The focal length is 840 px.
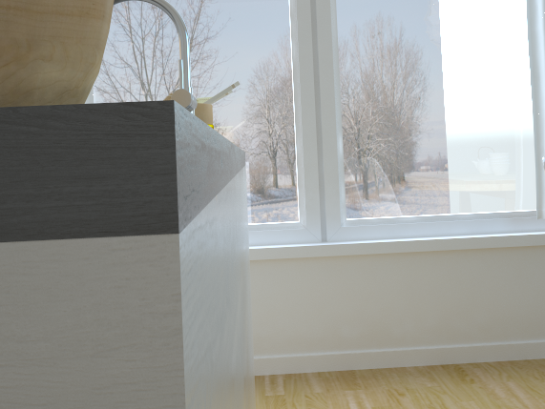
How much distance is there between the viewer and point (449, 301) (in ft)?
12.2

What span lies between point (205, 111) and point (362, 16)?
1.65 m

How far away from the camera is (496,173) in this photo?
380 cm

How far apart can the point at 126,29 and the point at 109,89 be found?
0.28 meters

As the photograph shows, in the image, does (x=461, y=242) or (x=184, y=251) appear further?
(x=461, y=242)

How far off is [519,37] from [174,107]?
12.4ft

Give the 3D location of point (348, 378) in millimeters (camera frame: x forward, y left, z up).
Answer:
(3585, -317, -716)

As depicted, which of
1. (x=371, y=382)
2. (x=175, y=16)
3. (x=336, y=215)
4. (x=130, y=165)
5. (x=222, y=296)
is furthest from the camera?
(x=336, y=215)

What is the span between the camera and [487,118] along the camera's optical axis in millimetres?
3782

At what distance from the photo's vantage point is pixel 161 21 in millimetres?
3723

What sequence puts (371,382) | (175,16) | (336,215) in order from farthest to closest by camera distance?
1. (336,215)
2. (371,382)
3. (175,16)

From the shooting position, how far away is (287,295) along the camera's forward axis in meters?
3.71

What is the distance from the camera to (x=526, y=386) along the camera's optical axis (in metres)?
3.34

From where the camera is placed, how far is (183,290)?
10.4 inches

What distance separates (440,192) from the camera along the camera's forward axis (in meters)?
3.79

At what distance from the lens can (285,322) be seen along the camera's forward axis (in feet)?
12.2

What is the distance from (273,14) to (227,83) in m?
0.37

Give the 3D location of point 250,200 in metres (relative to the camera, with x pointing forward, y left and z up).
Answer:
(3.78, 0.10, 0.02)

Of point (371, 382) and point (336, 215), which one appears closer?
point (371, 382)

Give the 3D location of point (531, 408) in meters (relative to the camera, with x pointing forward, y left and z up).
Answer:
(3.06, -0.92, -0.72)

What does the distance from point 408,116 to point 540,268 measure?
2.89 ft

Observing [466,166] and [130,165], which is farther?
[466,166]

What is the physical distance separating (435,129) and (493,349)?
3.26ft
